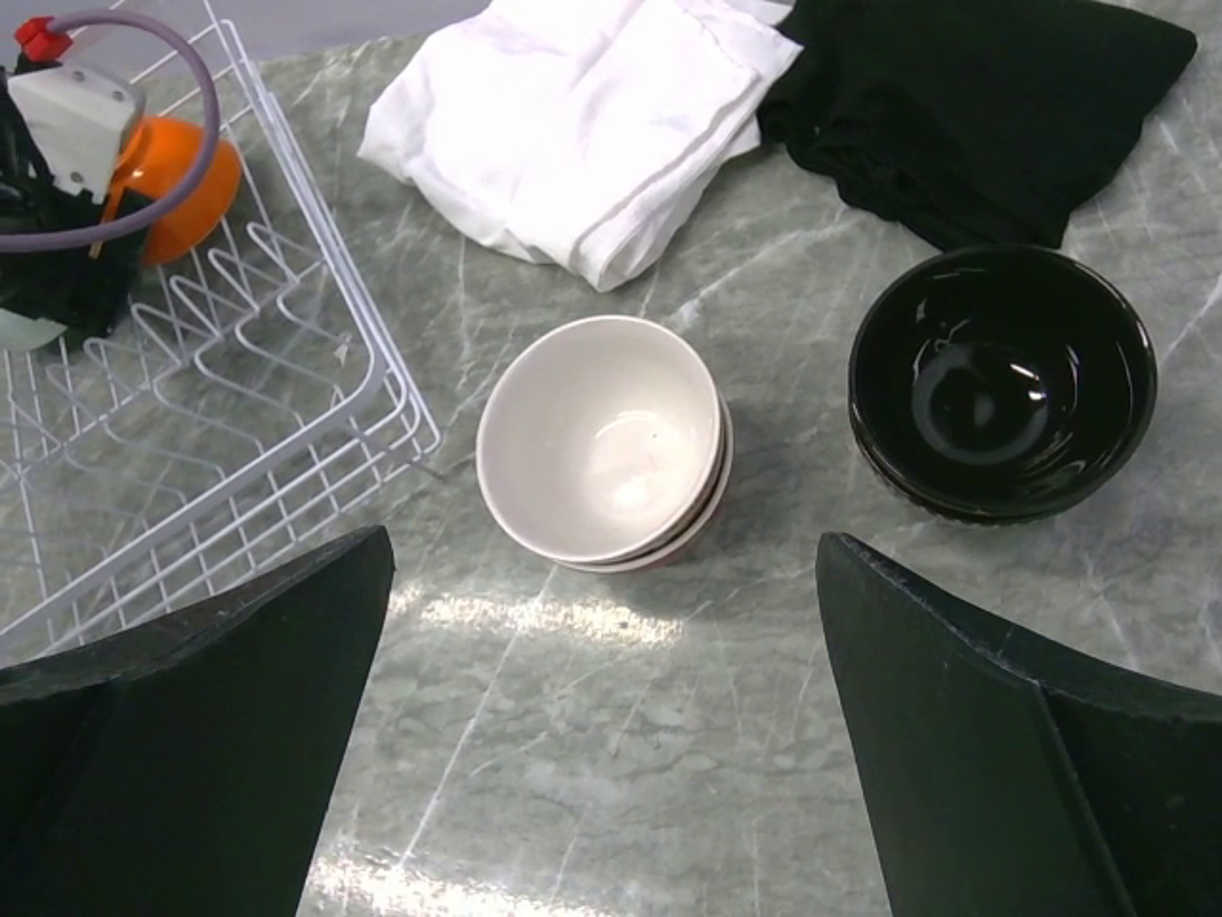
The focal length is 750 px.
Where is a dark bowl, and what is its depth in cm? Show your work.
Location: (1003, 371)
Edges: (1003, 247), (1003, 522)
Size in the image = 522 − 247 = 275 px
Real size ≈ 11.4 cm
Depth = focal length × real size / size in the image = 750 × 11.4 / 275 = 31.1 cm
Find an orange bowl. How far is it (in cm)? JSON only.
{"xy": [163, 148], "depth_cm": 51.2}
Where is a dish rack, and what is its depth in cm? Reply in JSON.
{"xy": [184, 449], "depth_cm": 50.9}
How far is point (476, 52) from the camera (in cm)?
49.6
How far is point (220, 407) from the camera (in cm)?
51.3
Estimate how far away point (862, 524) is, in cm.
37.2
